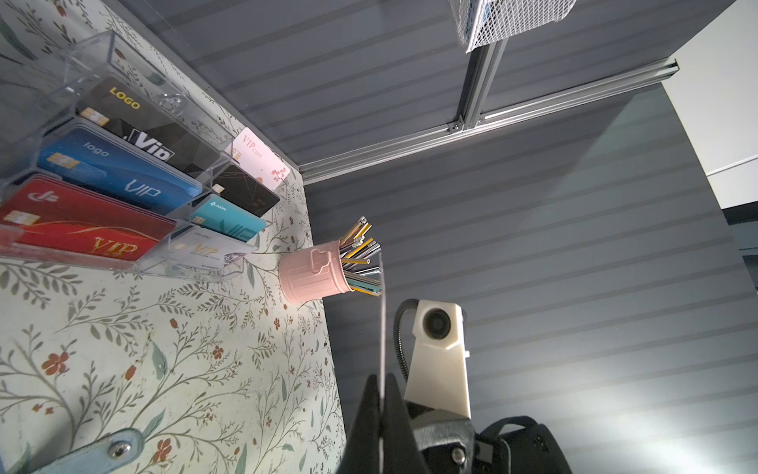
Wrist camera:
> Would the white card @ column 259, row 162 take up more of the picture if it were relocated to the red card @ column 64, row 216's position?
yes
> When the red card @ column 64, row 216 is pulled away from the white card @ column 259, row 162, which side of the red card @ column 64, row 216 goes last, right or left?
right
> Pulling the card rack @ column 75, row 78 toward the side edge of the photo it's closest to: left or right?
left
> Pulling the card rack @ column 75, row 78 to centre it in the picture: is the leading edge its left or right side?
right
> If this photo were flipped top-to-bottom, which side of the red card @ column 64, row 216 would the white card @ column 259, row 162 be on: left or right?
right
